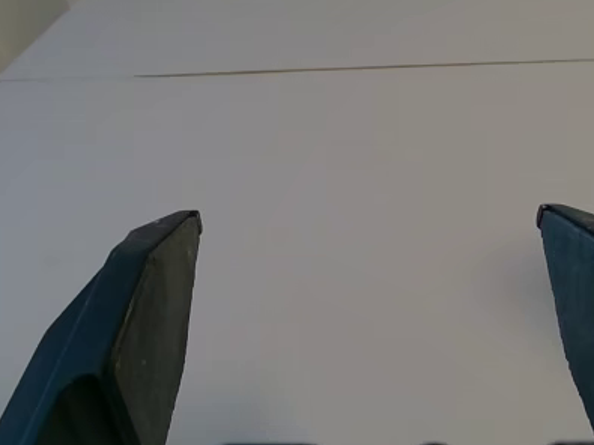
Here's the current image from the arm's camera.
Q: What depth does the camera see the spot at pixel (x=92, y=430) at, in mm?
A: Approximately 80 mm
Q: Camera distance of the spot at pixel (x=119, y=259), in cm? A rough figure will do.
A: Approximately 10 cm
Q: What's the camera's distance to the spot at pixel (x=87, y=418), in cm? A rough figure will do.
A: Approximately 8 cm
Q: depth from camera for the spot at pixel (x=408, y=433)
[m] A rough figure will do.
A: Approximately 0.20 m
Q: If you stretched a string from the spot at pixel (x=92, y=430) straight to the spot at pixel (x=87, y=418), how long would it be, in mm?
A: Approximately 2 mm
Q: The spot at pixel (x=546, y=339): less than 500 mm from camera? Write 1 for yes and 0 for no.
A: 1
